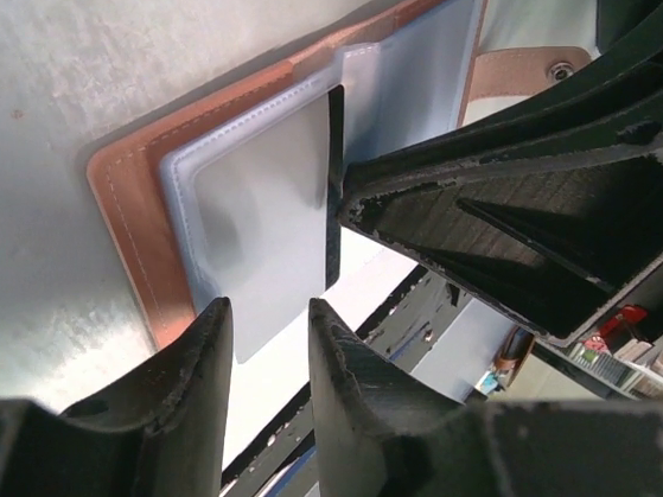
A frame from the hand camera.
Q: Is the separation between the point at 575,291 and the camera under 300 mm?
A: yes
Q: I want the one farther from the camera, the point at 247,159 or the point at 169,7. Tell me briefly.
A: The point at 247,159 sits farther back.
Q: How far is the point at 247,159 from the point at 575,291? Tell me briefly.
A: They're about 106 mm apart.
